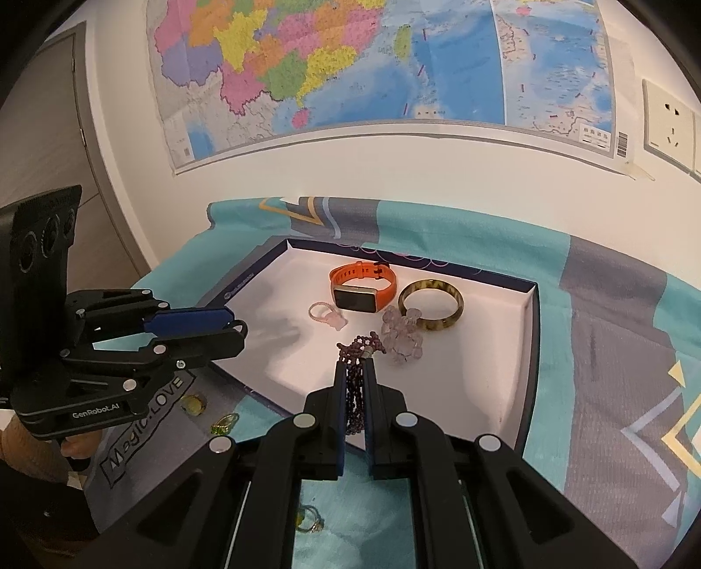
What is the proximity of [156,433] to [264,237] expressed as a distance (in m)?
0.352

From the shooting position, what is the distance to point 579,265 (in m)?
0.230

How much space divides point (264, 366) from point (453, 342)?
164mm

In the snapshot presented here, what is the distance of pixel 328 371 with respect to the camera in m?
0.211

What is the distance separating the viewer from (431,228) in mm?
321

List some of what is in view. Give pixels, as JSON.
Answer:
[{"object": "purple beaded bracelet", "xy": [357, 350]}]

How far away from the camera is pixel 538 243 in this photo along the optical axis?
9.95 inches

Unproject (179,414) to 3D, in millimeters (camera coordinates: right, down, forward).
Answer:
(-159, 102, 194)

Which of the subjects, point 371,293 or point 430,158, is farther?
point 430,158

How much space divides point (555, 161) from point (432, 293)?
21.1cm

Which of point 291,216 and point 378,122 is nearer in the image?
point 378,122

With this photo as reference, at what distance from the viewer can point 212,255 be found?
41.9 centimetres

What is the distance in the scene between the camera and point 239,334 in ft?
0.473

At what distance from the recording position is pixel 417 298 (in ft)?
0.846

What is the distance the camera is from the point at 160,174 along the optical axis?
623mm

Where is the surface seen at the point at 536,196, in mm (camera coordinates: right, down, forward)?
(212, -123, 237)

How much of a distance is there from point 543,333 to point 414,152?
0.822 feet

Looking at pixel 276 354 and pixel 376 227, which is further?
pixel 376 227
